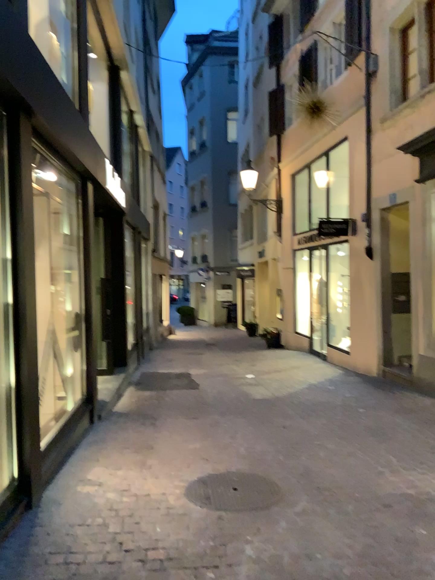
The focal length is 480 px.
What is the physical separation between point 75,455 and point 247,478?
148cm

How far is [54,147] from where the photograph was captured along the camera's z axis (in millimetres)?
3789

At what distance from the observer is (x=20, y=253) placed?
2.99 m

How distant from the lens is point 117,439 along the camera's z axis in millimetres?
4422

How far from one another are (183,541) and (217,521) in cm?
29

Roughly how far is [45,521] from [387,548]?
1.94 metres

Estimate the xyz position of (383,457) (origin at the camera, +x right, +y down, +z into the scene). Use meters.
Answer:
(1.37, 1.43, 3.97)

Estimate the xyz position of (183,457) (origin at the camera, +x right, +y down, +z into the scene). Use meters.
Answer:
(-0.28, 1.46, 4.04)

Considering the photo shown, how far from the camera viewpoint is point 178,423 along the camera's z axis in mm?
4910

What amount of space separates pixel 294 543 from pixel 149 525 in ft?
2.77

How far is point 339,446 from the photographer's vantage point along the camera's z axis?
13.9 ft

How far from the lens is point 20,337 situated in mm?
3000

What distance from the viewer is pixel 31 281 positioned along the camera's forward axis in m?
3.06

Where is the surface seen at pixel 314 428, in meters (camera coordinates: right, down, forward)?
(0.96, 1.41, 4.71)

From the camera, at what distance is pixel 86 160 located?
4.03m

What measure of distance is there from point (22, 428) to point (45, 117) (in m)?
2.04

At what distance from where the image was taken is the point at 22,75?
2.69 meters
